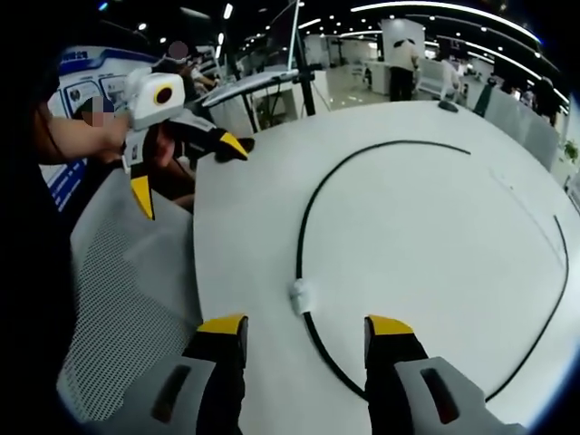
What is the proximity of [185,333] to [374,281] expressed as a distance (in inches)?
9.04

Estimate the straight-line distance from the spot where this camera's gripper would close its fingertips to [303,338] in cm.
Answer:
5.4

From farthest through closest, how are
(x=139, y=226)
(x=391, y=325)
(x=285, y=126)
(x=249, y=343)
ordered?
(x=285, y=126), (x=139, y=226), (x=249, y=343), (x=391, y=325)

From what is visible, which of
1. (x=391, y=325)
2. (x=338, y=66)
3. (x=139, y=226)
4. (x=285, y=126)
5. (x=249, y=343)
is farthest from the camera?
(x=338, y=66)

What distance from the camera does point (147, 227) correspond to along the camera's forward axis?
21.7 cm

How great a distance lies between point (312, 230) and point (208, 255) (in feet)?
0.47

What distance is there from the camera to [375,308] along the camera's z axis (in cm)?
16.3

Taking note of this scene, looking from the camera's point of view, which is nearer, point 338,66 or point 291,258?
point 291,258

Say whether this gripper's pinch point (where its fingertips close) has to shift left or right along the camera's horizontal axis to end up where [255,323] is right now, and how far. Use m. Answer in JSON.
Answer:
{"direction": "left", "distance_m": 0.048}

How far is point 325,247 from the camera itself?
0.713ft

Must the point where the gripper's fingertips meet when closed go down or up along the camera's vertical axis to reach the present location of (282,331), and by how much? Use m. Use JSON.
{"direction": "down", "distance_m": 0.040}

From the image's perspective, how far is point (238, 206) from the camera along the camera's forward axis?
0.949ft

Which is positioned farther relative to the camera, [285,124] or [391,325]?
[285,124]

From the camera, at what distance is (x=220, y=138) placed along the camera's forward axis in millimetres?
220

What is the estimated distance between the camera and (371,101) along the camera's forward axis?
2.63 metres

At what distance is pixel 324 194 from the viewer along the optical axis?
273mm

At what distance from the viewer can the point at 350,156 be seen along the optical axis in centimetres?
32.0

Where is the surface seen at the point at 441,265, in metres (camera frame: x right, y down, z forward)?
(0.164, 0.045, 0.172)

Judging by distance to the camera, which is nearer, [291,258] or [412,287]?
[412,287]

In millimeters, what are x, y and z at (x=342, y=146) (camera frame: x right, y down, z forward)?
(87, -160, 357)

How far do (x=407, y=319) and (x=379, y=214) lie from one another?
5.36 inches

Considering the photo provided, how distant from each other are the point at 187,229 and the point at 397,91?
11.763 ft

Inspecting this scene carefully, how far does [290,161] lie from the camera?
34.6 cm

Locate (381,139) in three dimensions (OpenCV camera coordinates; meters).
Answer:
(0.182, -0.189, 0.360)

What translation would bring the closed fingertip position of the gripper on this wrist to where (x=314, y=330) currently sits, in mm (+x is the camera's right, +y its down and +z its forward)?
(10, 33, 31)

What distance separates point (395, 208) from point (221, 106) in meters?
1.61

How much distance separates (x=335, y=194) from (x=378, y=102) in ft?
11.05
